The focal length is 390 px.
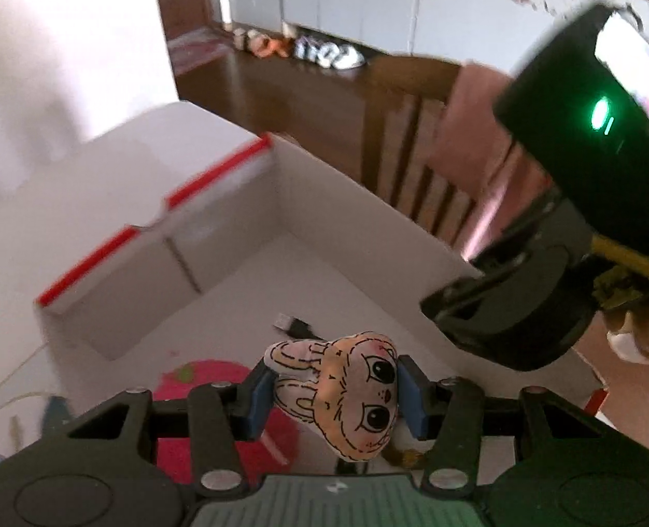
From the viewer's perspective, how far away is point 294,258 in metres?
0.34

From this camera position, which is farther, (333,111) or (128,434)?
(333,111)

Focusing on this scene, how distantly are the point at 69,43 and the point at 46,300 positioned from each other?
106.1 centimetres

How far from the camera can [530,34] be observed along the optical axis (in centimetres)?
123.4

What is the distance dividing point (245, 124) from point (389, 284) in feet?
5.53

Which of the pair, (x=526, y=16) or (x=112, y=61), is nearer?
(x=112, y=61)

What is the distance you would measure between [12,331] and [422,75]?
66.0cm

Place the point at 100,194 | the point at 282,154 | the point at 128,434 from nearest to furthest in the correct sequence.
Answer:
the point at 128,434, the point at 282,154, the point at 100,194

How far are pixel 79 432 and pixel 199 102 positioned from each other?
215.6 centimetres

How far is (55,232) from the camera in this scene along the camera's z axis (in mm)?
377

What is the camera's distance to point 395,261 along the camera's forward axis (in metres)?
0.26

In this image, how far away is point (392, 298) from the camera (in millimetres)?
290

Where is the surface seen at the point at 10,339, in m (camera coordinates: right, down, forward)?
(-0.325, 0.075, 0.296)

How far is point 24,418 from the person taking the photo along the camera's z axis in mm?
250

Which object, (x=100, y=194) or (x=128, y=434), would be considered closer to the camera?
(x=128, y=434)

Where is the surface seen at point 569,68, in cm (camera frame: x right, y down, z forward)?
(5.8, -4.7, 7.0)

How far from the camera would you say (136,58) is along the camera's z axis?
3.359 ft

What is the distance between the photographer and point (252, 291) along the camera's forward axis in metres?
0.33

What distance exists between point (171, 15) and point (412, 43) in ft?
6.11

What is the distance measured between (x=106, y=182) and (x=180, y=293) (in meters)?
0.24

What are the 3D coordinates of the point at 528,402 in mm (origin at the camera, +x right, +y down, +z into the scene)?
(50, 34, 82)

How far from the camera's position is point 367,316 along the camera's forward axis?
307 millimetres

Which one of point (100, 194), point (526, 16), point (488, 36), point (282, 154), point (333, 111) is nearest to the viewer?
point (282, 154)
